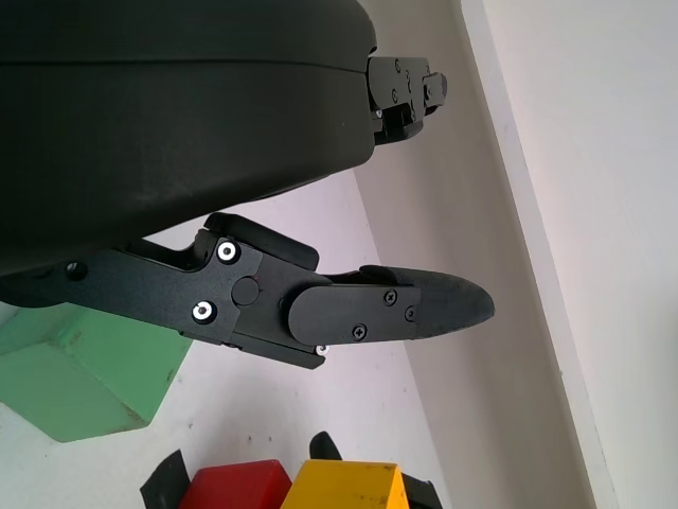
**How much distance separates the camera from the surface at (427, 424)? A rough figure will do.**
Looks like 28 in.

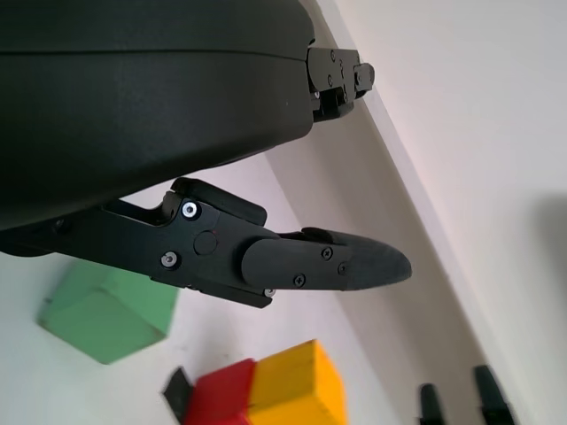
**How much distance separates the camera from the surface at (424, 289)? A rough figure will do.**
Looks like 28 in.

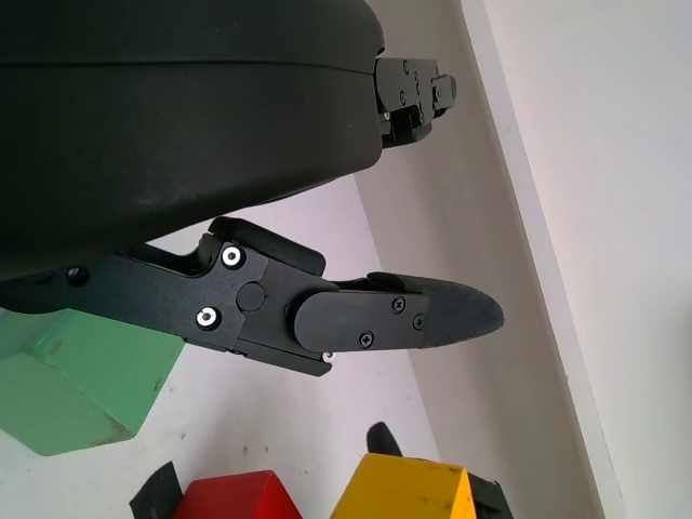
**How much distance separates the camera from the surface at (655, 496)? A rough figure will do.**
Looks like 26 in.

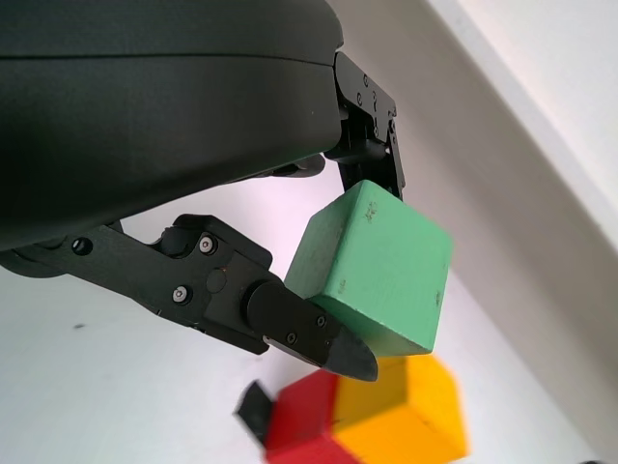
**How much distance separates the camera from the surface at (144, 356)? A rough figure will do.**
Looks like 7 in.

